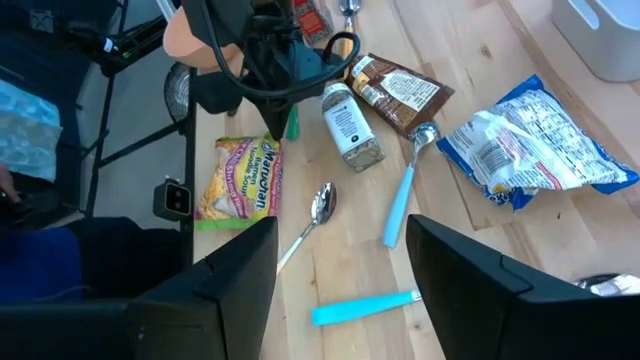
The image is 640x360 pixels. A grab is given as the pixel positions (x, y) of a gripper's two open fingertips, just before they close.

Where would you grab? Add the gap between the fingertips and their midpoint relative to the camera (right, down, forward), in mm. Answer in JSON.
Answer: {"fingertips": [[359, 287], [367, 328]], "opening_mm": 41, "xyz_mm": [47, 135, 337]}

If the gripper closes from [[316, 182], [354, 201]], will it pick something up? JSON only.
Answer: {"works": true}

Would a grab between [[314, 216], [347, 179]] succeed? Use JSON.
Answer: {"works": false, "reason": "slips"}

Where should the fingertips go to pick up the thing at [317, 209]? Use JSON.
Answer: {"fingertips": [[312, 197], [341, 213]]}

